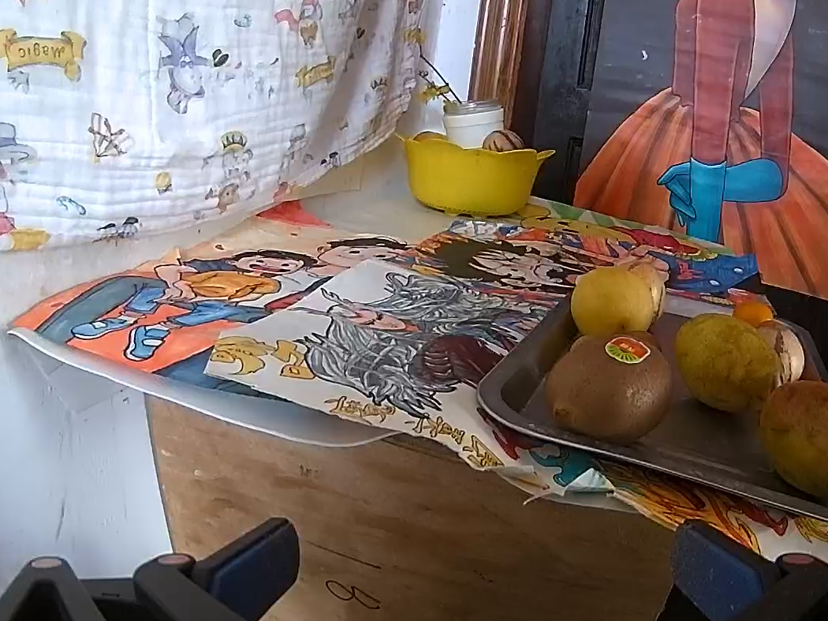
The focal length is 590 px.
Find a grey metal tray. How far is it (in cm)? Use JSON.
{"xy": [701, 445], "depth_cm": 28.7}
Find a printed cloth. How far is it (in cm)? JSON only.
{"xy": [101, 35], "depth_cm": 25.9}
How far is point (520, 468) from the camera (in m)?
0.242
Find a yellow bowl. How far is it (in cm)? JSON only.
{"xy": [469, 181], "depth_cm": 72.6}
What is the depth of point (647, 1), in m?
0.918
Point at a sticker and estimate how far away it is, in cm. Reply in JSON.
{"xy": [627, 349], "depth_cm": 25.5}
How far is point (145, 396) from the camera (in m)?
0.442
